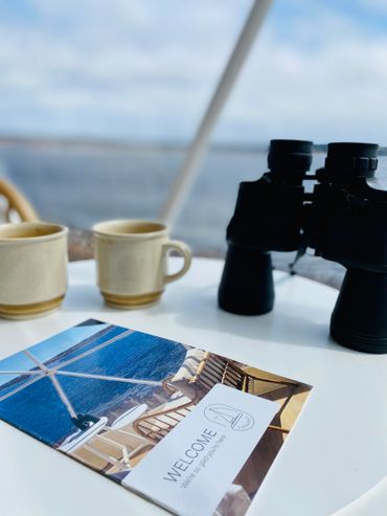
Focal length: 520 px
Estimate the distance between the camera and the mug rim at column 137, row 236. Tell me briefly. Approximately 21.0 inches.
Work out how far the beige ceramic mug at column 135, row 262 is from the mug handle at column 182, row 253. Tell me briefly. approx 2.2 inches
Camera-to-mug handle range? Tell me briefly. Its depth is about 22.4 inches.
